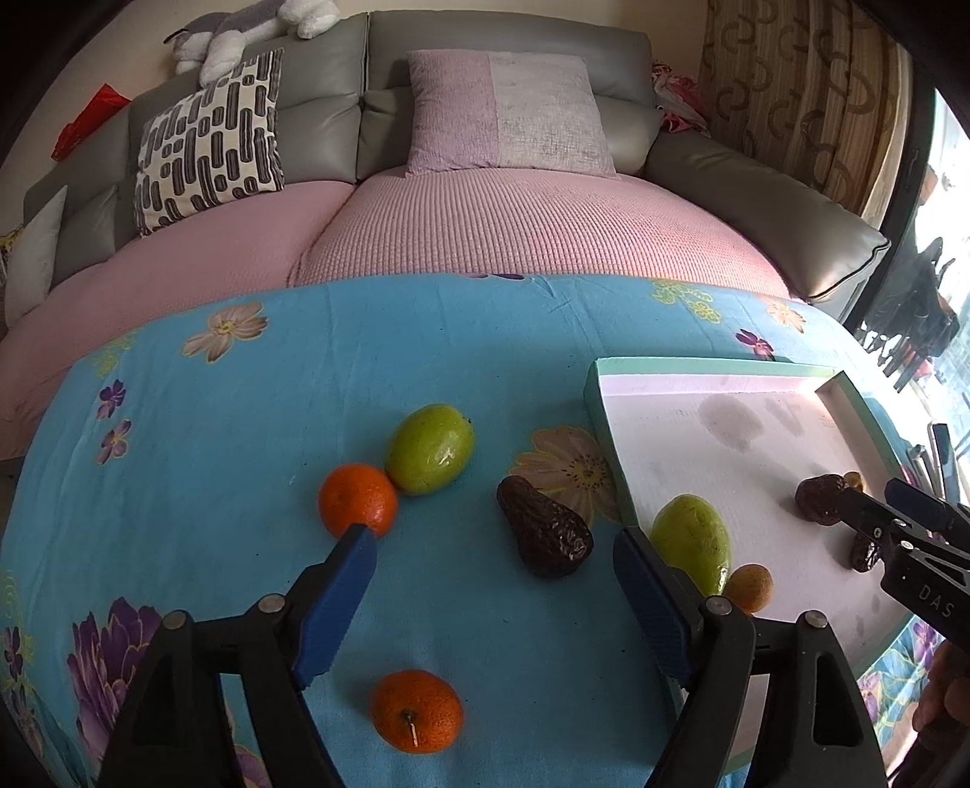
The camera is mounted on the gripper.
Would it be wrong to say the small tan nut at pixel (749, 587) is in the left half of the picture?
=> yes
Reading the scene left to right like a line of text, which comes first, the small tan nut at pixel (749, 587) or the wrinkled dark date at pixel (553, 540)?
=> the wrinkled dark date
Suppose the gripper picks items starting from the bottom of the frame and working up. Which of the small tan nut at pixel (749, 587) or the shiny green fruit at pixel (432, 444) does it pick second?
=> the shiny green fruit
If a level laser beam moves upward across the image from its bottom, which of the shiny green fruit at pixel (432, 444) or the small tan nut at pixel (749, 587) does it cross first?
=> the small tan nut
